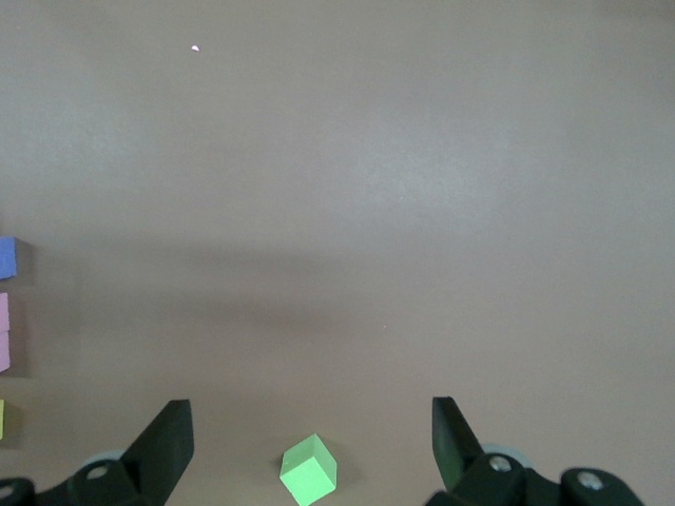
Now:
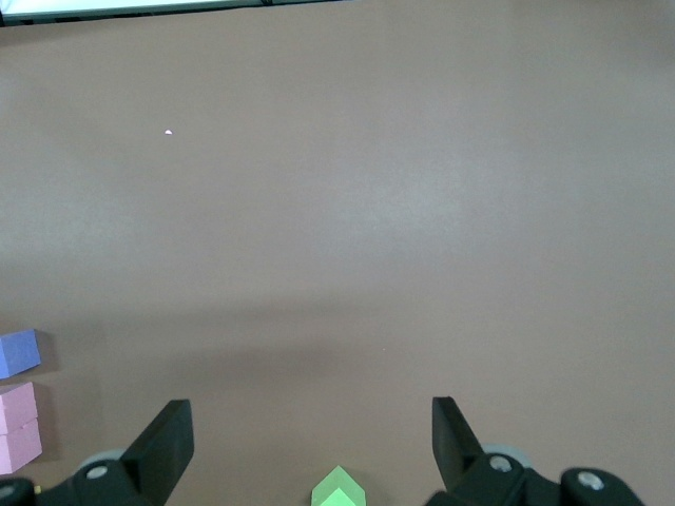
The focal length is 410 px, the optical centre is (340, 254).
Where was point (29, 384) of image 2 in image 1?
[3, 294]
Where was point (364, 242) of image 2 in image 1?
[386, 212]
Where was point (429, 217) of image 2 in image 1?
[461, 198]
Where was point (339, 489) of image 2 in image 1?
[313, 458]
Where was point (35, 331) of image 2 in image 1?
[15, 240]
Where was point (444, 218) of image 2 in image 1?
[476, 202]
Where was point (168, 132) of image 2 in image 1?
[195, 48]
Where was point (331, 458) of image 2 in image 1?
[308, 424]
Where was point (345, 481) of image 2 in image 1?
[320, 450]
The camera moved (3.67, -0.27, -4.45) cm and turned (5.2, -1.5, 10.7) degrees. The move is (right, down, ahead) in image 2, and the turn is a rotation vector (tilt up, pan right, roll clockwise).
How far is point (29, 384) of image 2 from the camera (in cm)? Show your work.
Same point in image 1: (3, 294)
Lens distortion: small
With the camera's turn undone = (3, 294) rotated by (-5.2, 1.5, -10.7) degrees = (31, 392)
Parallax in y = 392 - 384 = 8 px, too small to triangulate
Depth ≈ 65.8 cm
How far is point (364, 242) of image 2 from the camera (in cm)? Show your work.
Same point in image 1: (386, 212)
Lens distortion: small
With the camera's turn undone = (386, 212) rotated by (-5.2, 1.5, -10.7) degrees = (391, 240)
Parallax in x = 391 - 364 = 27 px
Pixels from centre = 391 - 340 = 51 px
Depth = (focal length × move right - pixels from centre × move ahead) / parallax = (410 × 3.67 - 51 × (-4.45)) / 27 = (1504.7 - (-226.95)) / 27 = 1731.65 / 27 = 64.1 cm
